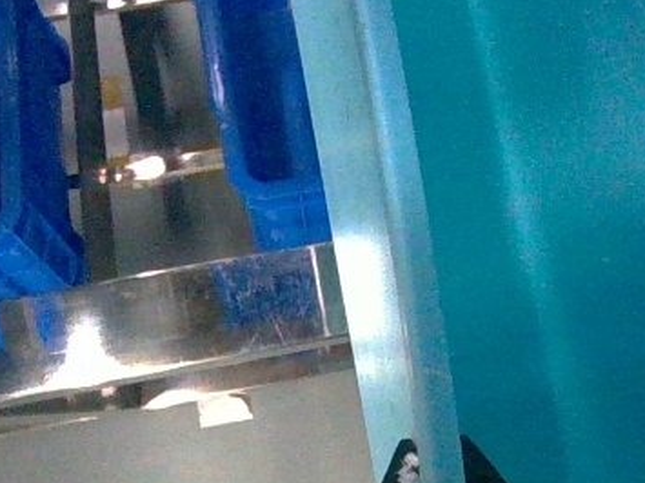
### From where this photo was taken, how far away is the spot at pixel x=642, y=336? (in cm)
17.2

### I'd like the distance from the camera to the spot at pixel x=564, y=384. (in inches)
6.8

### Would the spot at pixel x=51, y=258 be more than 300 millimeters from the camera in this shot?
yes

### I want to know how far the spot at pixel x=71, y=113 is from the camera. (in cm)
82.8

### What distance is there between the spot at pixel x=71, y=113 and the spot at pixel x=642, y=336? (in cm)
76.1

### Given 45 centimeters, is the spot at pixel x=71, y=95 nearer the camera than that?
no

